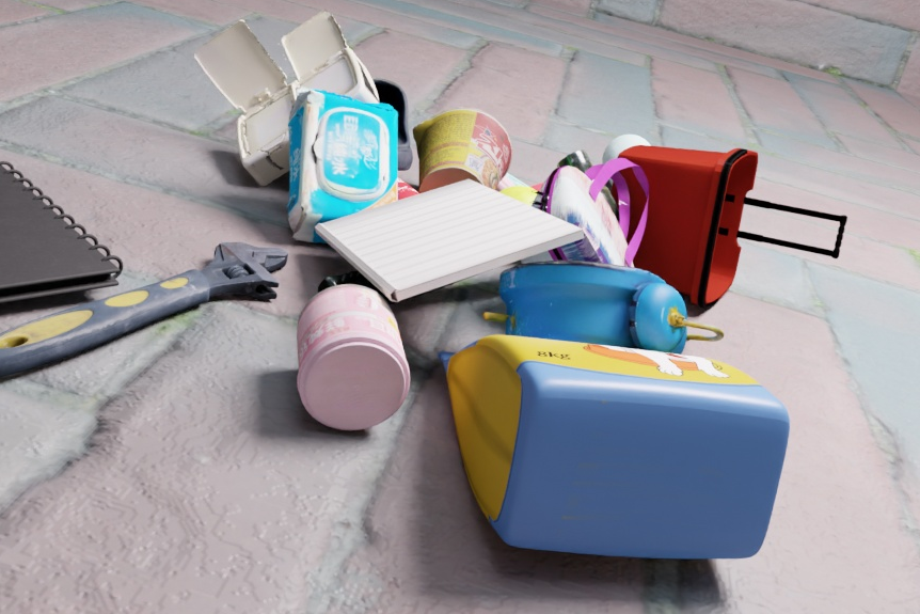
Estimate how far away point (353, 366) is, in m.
0.586
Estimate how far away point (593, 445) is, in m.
0.556
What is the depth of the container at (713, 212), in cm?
92.5
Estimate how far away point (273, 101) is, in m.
0.904
